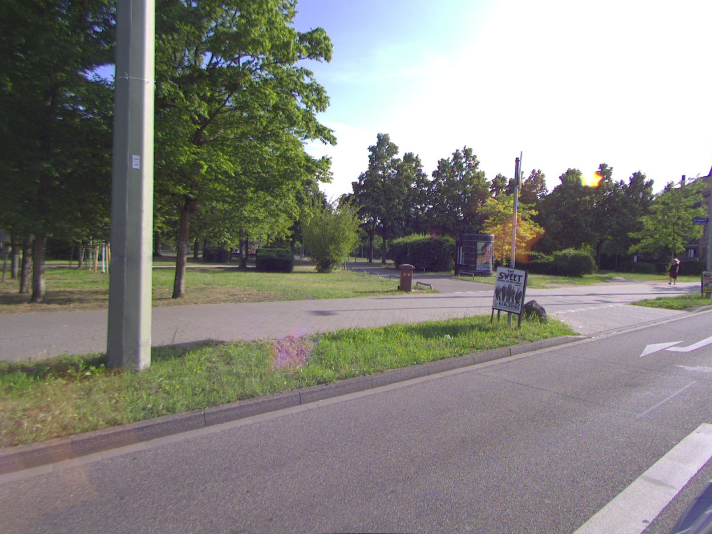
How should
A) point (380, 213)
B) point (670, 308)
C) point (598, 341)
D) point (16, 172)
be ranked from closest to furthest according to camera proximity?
point (598, 341) → point (16, 172) → point (670, 308) → point (380, 213)

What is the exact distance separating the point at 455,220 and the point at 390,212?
349 inches

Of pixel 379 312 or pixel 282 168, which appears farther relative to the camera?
pixel 282 168

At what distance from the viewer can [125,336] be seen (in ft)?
16.3

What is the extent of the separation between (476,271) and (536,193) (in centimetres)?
3030

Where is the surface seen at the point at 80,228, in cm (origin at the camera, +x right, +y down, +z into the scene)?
(-2167, -288, 3546)

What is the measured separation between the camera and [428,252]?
31.9 metres

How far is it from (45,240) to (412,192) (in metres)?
41.9

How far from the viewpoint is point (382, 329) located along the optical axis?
7589 mm

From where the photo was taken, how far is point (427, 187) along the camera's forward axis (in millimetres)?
56348

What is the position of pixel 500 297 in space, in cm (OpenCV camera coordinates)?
(303, 62, 914)

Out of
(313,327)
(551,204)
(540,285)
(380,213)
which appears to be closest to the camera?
(313,327)

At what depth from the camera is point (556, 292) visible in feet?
56.7

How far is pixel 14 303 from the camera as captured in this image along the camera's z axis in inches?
370

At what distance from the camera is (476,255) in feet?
89.1

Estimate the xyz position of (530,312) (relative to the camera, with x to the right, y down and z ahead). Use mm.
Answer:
(4071, 1013, 10180)

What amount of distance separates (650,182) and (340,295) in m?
56.9

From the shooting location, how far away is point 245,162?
12.3m

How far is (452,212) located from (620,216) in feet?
72.9

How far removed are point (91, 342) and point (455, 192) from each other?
47.7 metres

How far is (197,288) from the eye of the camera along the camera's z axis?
13.8 meters

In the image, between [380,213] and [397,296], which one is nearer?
[397,296]

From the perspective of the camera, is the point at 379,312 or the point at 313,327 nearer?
the point at 313,327
